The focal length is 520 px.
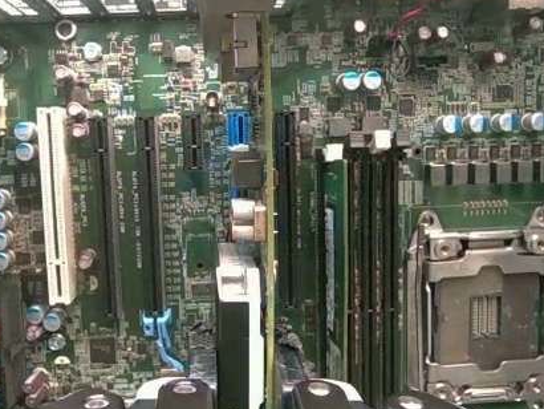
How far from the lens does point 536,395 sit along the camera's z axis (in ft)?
0.881

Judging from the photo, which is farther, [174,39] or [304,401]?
[174,39]

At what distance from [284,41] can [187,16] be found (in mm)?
45

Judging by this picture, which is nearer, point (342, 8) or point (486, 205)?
point (342, 8)

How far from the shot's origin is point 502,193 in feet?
0.843

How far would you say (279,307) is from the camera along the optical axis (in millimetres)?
248

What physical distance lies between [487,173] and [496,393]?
107 mm

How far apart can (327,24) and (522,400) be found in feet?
0.665

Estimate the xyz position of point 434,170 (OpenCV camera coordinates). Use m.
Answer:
(0.073, -0.016, 0.246)

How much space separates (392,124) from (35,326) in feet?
0.613

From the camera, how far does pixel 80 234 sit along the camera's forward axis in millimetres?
231

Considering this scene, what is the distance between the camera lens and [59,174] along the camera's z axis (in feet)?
0.714

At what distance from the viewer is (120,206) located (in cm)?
23.2

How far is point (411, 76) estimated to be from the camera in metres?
0.244

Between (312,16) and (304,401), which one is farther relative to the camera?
(312,16)

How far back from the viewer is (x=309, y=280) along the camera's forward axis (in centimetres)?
24.8

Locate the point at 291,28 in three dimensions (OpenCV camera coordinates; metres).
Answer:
(0.009, -0.079, 0.235)
